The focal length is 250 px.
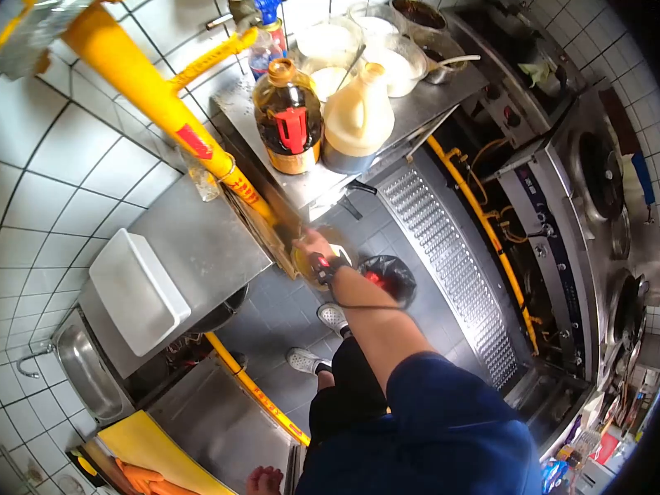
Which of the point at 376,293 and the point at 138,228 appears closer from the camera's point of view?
the point at 376,293

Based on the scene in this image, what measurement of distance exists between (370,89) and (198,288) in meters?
0.52

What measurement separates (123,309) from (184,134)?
0.43m

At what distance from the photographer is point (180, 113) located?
260mm

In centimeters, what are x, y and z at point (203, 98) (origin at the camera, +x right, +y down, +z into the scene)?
(-31.8, -38.9, 51.3)

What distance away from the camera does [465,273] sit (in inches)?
52.18

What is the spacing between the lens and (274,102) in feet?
0.98

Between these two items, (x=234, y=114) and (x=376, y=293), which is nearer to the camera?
(x=376, y=293)

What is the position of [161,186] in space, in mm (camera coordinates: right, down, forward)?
(-412, -151, 510)

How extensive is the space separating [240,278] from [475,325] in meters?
1.41

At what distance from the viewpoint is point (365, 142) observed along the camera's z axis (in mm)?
381

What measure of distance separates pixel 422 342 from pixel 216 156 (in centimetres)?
45.9

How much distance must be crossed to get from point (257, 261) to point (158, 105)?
0.37 metres

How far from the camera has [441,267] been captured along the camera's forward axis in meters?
1.32

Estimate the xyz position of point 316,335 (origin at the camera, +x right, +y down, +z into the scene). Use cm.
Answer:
(-6.6, 45.7, 126.4)

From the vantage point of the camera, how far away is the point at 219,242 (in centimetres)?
52.1

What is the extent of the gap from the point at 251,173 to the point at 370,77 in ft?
2.06

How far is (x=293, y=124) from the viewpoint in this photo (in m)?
0.33

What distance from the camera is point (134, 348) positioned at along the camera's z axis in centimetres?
39.7

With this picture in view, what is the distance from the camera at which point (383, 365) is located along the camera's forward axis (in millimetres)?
332
